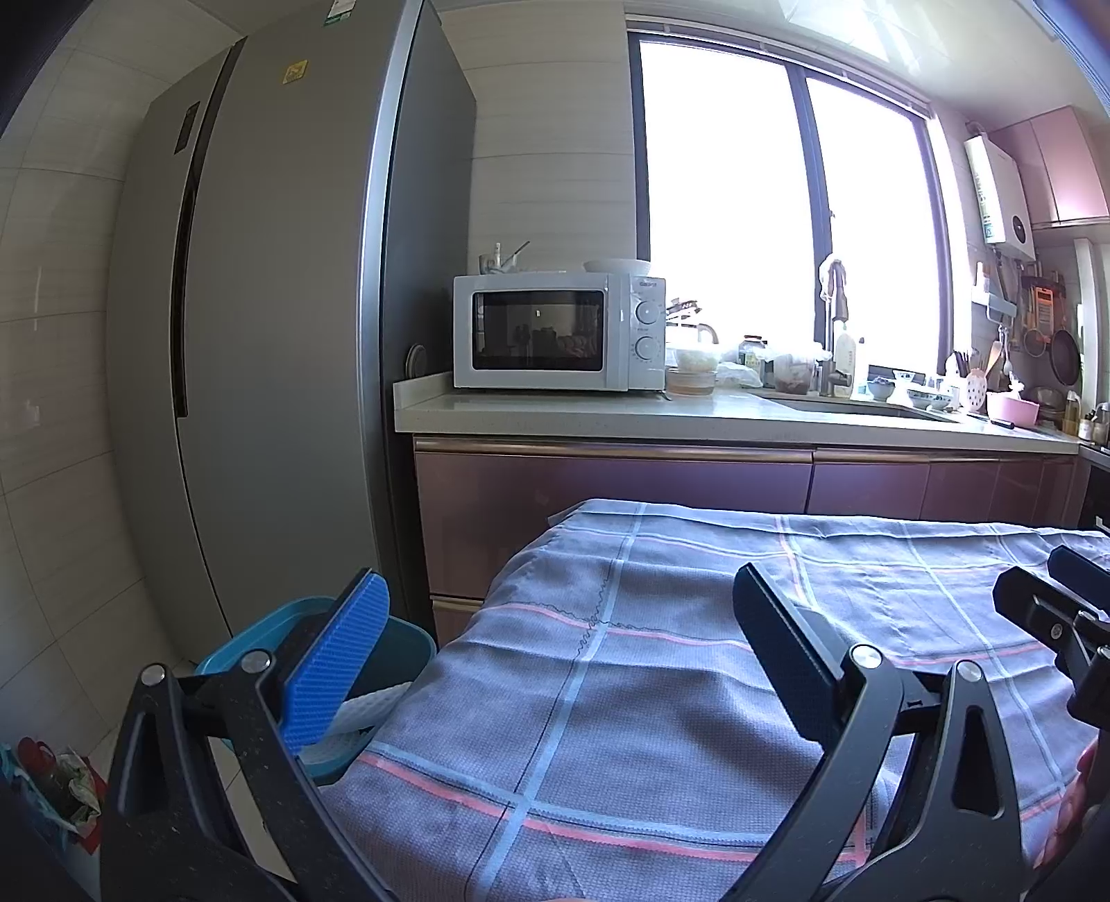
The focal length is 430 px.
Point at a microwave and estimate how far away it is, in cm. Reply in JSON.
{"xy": [526, 330], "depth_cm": 85.3}
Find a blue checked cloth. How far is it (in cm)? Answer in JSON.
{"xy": [603, 744], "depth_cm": 17.8}
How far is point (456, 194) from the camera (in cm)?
97.1
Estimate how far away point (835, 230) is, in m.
1.158
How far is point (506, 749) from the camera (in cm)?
17.4
